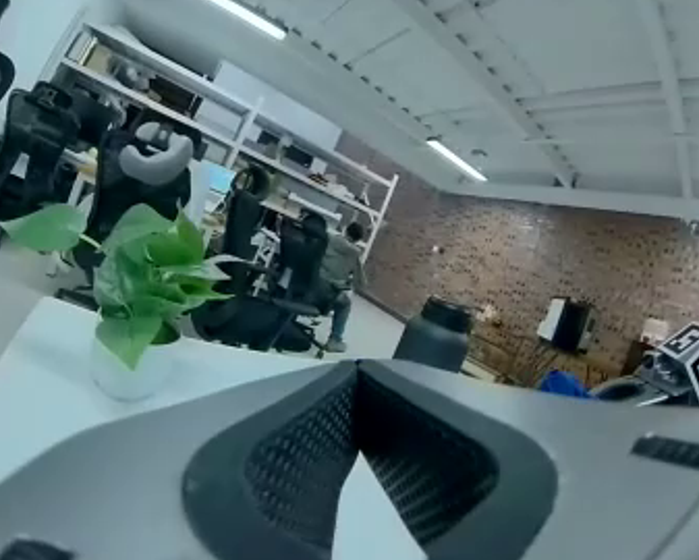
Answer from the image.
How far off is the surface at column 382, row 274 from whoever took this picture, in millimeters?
6048 millimeters
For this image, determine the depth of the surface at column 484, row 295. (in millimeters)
4565 millimeters
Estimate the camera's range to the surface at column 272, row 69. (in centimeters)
323.6 centimeters
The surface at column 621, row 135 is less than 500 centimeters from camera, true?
Yes
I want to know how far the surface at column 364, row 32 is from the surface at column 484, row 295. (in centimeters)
390.3 centimeters
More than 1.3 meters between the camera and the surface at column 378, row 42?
Yes
